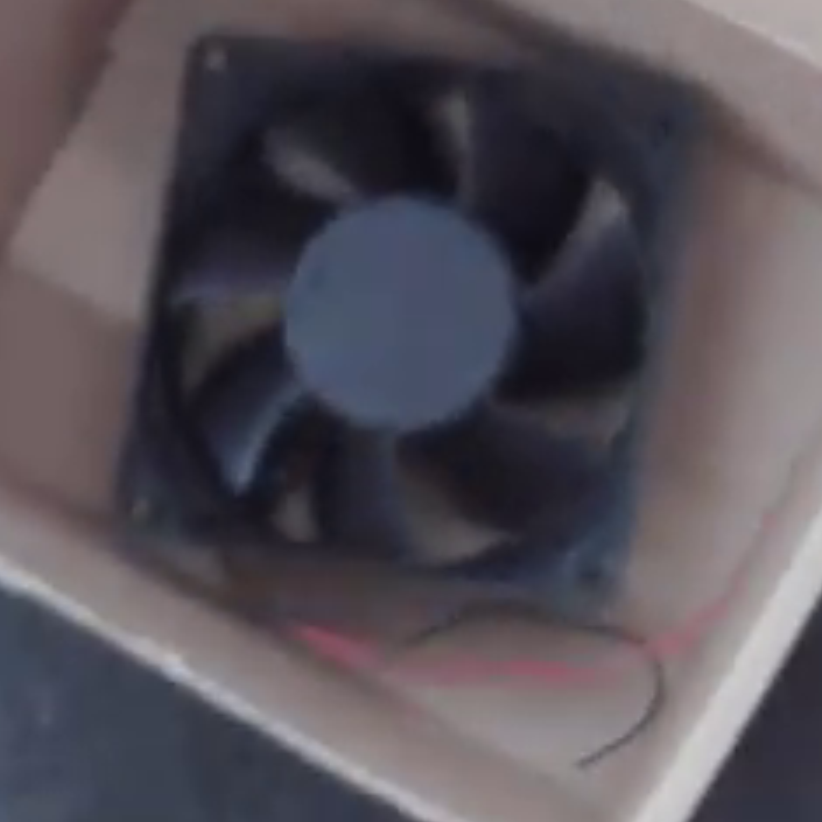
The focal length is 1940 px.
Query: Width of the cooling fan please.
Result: Around 0.091 metres.
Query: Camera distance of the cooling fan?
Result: Around 0.340 metres.
